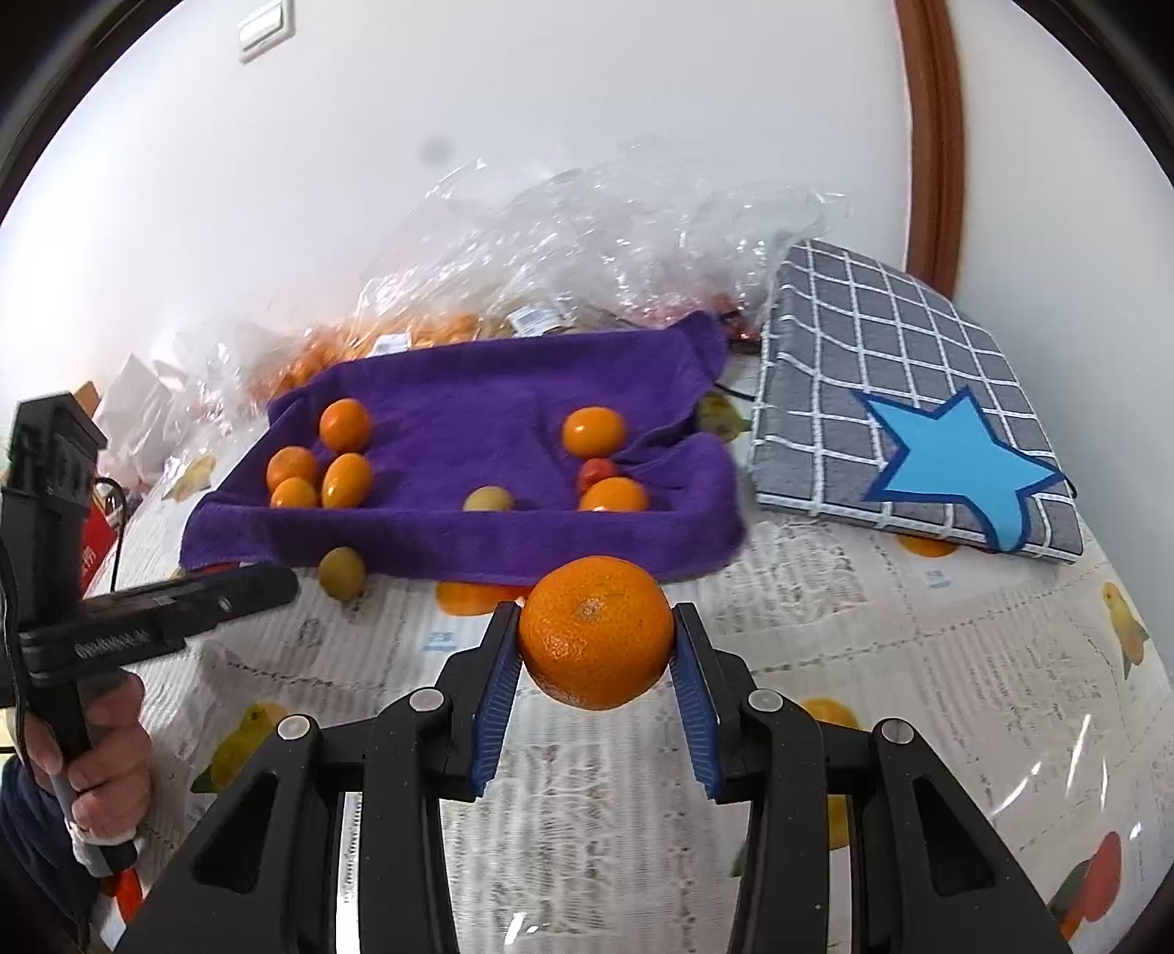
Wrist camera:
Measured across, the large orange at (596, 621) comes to 38 millimeters.
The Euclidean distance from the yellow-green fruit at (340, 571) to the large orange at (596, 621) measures 165 millimeters.
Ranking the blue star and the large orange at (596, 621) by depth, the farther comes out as the blue star.
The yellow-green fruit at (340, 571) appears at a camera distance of 202 millimeters.
